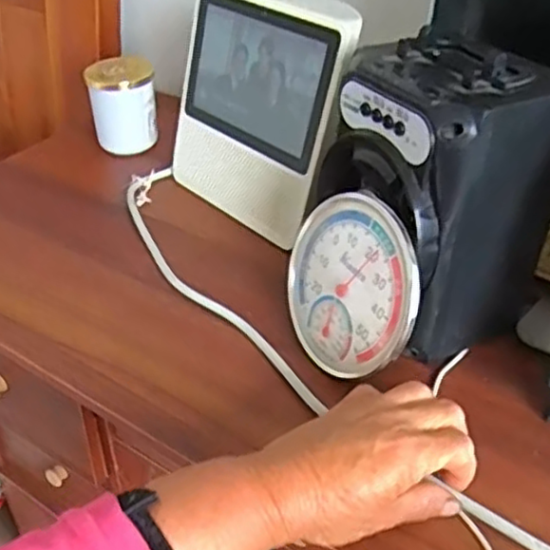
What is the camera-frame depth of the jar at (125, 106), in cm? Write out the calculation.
Edges: (121, 56), (121, 157)
True size across the view: about 11.0 cm
Size in pixels = 157 - 56 = 101 px
Focal length: about 690 px
Distance = focal length * true size / size in pixels = 690 * 11.0 / 101 = 75.1 cm
